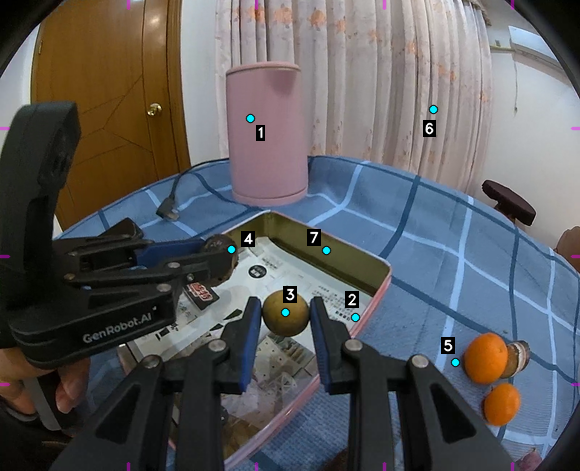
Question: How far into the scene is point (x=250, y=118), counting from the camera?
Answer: 27.8 centimetres

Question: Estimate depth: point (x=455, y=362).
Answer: 13.3 centimetres

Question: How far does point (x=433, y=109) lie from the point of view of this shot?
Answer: 101.8 centimetres

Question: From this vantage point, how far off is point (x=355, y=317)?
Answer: 18.2 centimetres

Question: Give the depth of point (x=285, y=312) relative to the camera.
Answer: 11.1 centimetres

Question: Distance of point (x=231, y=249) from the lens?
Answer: 15.7 centimetres

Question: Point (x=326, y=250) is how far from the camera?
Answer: 22.2 centimetres

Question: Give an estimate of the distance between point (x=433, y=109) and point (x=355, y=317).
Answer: 160.9 centimetres

